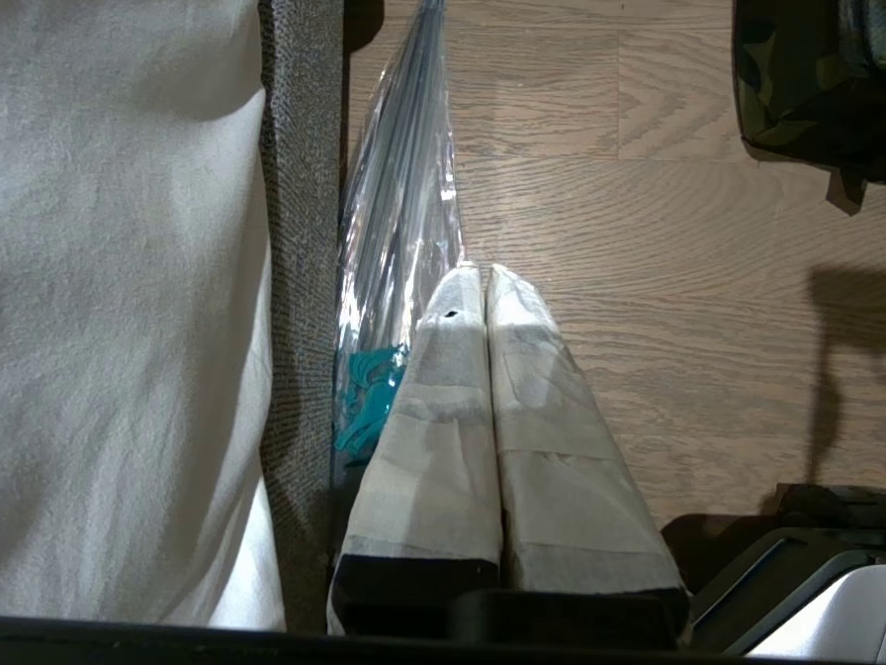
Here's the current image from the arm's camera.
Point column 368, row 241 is 4.4 cm above the floor.
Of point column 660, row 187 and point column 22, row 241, point column 660, row 187 is lower.
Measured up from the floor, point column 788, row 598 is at 24.8 cm.
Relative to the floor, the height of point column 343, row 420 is 8.1 cm.
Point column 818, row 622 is 25.3 cm above the floor.
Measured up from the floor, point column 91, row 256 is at 46.6 cm.
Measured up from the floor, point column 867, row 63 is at 16.5 cm.
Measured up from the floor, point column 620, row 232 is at 0.0 cm.
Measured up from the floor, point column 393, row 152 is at 2.3 cm.
